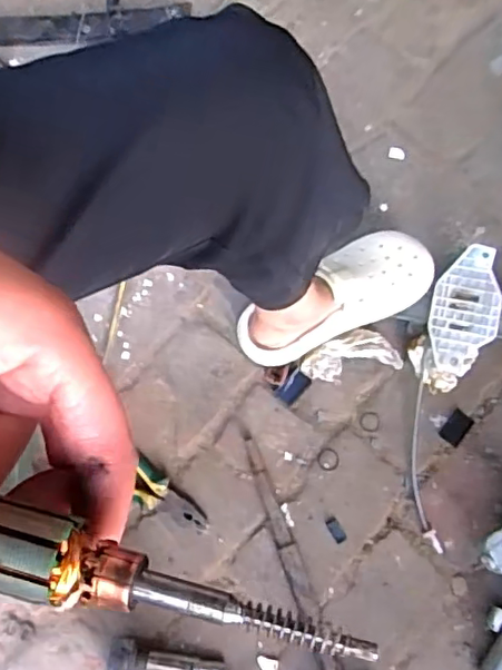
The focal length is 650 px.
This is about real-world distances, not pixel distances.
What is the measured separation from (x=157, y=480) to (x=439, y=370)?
37.5cm

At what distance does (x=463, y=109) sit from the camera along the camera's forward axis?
93.0 centimetres

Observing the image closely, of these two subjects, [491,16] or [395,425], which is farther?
[491,16]

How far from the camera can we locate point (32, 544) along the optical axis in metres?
0.162

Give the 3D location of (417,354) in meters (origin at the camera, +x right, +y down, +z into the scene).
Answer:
(0.211, 0.025, 0.836)

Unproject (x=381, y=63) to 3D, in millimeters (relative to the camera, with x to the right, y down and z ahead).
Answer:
(188, -391, 962)

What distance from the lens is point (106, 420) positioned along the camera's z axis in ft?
0.607

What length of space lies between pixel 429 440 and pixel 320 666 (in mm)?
305

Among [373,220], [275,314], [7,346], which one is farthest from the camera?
[373,220]

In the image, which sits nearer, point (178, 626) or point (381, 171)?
point (178, 626)

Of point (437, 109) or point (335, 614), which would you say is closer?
point (335, 614)

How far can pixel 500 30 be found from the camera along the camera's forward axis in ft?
3.146

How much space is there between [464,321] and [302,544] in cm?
34.3

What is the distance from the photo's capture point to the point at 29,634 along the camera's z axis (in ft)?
2.517

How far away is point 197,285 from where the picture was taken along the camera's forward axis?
86.9 centimetres

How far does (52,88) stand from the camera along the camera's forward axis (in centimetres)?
40.5

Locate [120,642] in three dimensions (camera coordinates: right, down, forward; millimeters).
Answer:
(-153, 361, 751)

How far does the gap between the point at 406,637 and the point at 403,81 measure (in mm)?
748

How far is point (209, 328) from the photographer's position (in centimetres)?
85.9

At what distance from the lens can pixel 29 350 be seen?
177 mm

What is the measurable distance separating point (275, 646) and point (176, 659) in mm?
119

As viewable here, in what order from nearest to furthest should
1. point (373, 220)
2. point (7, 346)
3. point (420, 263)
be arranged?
point (7, 346), point (420, 263), point (373, 220)

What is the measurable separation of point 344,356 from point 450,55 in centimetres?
47.5
